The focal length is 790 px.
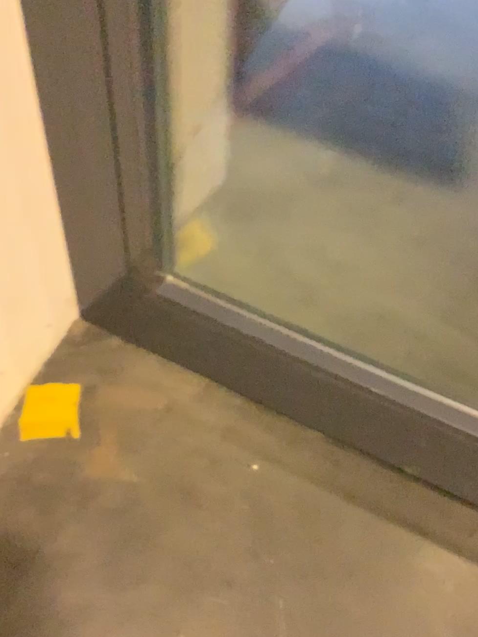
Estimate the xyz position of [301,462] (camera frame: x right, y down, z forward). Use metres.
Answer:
(0.12, 0.27, 1.46)

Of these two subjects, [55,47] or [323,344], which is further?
[323,344]

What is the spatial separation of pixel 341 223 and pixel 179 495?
0.81 m

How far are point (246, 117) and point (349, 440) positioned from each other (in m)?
1.03

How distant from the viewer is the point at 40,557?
1316mm

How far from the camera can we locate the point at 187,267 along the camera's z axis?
1.78 m

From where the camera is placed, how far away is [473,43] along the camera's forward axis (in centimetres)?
242

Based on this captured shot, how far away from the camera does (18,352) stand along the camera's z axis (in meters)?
1.46

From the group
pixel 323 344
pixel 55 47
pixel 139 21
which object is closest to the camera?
pixel 139 21

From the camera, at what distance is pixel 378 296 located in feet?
5.74

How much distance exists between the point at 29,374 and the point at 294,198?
79 centimetres

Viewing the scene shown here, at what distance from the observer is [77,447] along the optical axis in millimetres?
1459

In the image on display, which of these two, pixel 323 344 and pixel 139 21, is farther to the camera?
pixel 323 344

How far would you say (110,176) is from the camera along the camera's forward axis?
4.27 feet

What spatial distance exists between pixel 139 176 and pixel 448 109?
1.24 metres

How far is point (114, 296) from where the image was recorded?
1.56 meters

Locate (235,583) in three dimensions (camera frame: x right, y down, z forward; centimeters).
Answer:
(-1, 44, 130)

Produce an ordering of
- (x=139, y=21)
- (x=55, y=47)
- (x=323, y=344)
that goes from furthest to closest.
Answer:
(x=323, y=344) → (x=55, y=47) → (x=139, y=21)

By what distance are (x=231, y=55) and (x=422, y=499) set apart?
3.60 ft

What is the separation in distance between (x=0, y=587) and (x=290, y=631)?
18.8 inches

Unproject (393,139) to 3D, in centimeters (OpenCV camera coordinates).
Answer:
(41, -47, 211)

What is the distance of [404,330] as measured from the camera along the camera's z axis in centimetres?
169
